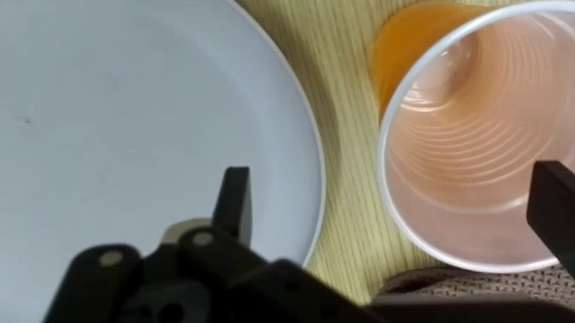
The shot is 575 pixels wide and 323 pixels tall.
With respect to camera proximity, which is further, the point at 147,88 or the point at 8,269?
the point at 8,269

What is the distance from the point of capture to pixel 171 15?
0.26 m

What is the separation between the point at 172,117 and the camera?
11.09 inches

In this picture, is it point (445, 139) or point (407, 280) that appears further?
point (407, 280)

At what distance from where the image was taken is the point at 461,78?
271mm

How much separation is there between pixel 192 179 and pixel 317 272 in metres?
0.10

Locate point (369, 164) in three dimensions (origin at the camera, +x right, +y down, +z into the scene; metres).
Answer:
(0.047, 0.001, 0.296)

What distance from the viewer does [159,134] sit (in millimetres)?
286

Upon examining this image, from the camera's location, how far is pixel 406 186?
206mm

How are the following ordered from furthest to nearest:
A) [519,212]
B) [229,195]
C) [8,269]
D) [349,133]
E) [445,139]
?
[8,269] → [349,133] → [445,139] → [519,212] → [229,195]

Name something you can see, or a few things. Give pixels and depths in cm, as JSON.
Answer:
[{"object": "tapered orange plastic cup", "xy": [502, 121], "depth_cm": 24.5}, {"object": "flat round grey plate", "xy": [68, 115], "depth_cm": 28.1}]

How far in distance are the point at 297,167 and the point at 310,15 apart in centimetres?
8.4

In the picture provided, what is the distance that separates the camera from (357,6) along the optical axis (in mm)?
256

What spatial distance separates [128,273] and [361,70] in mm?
193

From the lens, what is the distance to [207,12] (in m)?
0.25

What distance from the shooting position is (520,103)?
236 mm

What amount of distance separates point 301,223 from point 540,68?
151mm

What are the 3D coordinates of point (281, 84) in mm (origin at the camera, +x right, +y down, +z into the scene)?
(-3, -40, 269)
